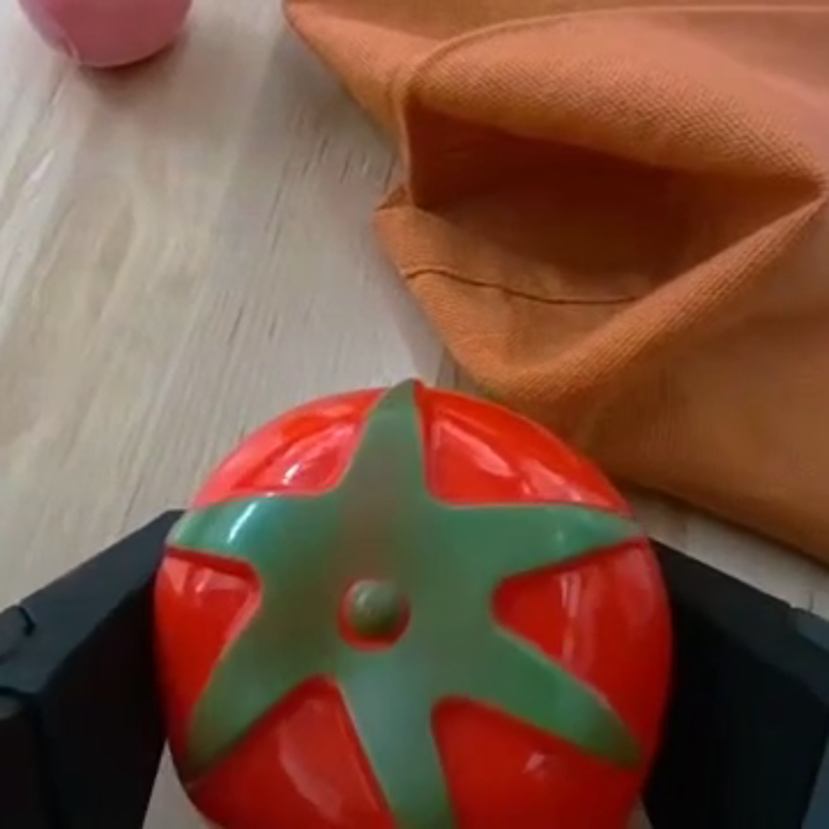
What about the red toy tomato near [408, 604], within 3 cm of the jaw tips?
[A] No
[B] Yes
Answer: A
